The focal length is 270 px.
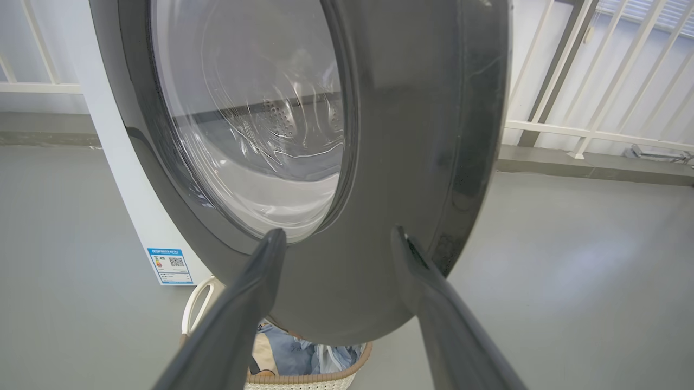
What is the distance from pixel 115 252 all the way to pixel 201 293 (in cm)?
39.9

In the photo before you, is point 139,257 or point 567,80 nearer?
point 139,257

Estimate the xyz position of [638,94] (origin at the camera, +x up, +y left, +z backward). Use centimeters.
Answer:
(51.9, -155.3, -133.7)

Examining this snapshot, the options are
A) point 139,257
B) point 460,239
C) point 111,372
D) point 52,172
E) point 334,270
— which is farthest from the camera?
point 52,172

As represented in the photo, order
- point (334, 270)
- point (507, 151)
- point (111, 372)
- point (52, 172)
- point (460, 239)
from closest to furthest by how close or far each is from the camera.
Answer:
point (460, 239) → point (334, 270) → point (111, 372) → point (52, 172) → point (507, 151)

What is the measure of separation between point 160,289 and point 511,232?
1045 millimetres

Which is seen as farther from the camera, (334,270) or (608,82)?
(608,82)

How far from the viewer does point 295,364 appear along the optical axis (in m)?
0.434

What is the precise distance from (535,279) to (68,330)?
3.586ft

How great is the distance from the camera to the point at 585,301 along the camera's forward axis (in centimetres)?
68.4

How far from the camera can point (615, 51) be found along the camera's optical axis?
1.235m

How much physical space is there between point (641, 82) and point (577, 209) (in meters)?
0.890

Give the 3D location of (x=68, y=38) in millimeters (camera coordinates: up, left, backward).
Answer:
(199, 360, -321)

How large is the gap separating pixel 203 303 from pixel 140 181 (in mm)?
228

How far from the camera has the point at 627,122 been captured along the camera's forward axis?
1.444m

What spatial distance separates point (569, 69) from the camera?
1308 millimetres

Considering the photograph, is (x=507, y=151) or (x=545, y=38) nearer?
(x=545, y=38)

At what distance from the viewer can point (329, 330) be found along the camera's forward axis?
228 millimetres

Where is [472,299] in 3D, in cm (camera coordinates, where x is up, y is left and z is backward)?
(-26.8, -31.1, -65.8)

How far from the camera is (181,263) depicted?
541mm

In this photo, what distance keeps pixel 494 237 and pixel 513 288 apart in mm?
216

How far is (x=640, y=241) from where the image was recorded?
0.942m

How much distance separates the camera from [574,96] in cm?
137.5
